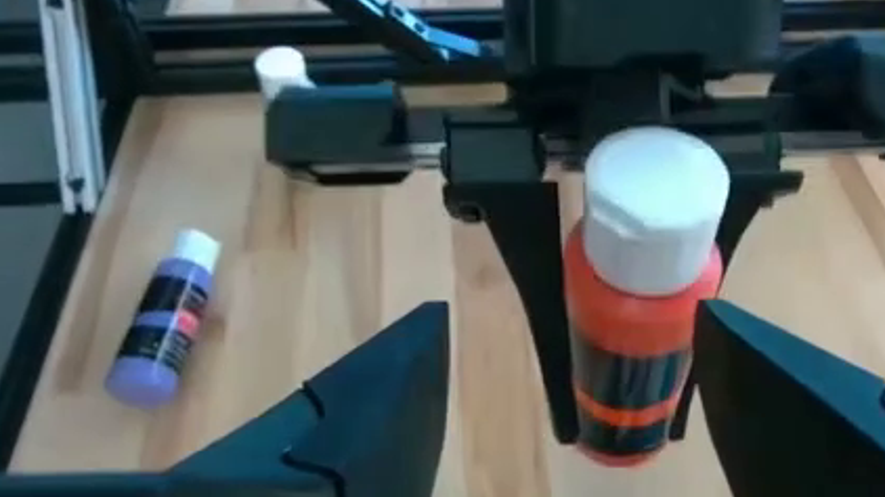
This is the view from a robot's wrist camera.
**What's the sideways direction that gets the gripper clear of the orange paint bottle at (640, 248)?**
left

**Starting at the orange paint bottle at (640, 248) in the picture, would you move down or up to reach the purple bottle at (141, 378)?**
down

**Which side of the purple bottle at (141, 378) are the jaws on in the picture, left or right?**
right

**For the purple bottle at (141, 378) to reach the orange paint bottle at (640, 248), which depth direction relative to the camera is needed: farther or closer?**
closer

